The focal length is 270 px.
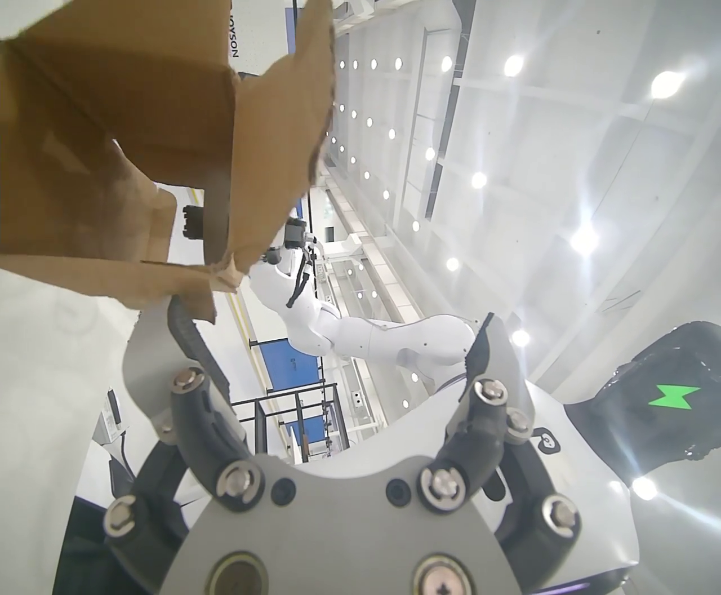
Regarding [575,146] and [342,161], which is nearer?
[575,146]

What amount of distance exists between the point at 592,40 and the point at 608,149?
1342 millimetres

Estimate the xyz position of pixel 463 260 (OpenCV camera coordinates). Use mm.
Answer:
(2254, -803, 5052)

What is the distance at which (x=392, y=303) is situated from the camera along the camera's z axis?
19.981 feet

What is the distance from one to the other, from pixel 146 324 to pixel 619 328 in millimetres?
5073

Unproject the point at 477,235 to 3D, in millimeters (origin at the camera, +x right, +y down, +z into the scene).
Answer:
(2407, -1215, 4805)

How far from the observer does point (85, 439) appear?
28.5 centimetres

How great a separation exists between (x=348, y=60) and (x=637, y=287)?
25.527 ft

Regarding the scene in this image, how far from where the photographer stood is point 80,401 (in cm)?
28.7

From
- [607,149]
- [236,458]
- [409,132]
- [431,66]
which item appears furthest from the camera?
[409,132]

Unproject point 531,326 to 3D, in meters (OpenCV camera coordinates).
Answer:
(3.068, 0.391, 4.328)

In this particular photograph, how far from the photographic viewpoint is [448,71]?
14.672 ft

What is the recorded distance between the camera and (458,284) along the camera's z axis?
5276 mm

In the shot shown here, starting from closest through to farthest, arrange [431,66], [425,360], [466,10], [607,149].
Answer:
[425,360] < [607,149] < [466,10] < [431,66]

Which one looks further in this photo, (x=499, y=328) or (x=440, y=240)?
(x=440, y=240)

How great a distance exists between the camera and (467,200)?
190.44 inches

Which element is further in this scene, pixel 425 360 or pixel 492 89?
pixel 492 89

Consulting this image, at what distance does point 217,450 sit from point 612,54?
5144 mm

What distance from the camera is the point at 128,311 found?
16.05 inches

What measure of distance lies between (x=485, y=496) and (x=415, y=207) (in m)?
6.345

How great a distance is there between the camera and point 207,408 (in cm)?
7.6

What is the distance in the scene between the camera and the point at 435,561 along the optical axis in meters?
0.045

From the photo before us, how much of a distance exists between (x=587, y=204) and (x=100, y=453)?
5.214 meters
